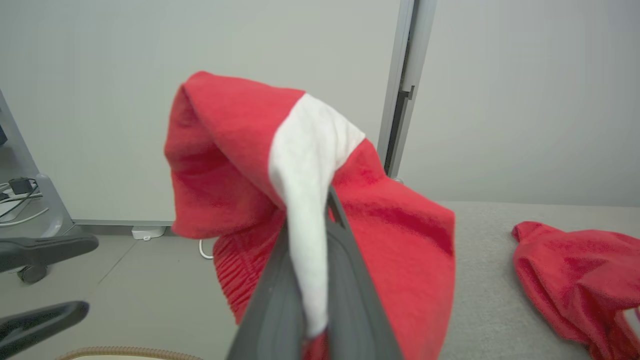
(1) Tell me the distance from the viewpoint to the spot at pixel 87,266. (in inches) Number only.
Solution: 27.2
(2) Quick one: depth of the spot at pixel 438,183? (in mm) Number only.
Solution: 729
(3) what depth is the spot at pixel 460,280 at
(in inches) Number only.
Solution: 10.6
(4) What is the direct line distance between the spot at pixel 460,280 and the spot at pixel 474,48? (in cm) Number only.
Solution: 53.7
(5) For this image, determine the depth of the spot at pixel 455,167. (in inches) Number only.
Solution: 27.7
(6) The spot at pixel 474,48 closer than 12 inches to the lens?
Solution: No
